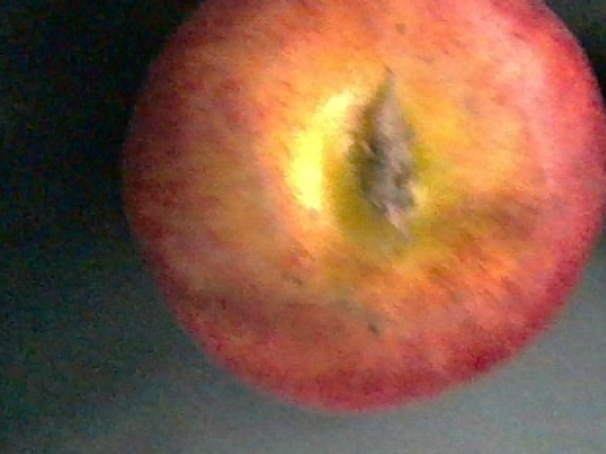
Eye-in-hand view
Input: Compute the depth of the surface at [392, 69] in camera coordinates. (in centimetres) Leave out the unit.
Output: 9.9
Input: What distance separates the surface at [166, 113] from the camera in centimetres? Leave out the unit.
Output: 10.6
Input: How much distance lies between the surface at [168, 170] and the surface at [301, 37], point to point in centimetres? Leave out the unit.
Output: 2.4
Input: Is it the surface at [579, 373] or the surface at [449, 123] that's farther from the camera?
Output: surface at [579, 373]
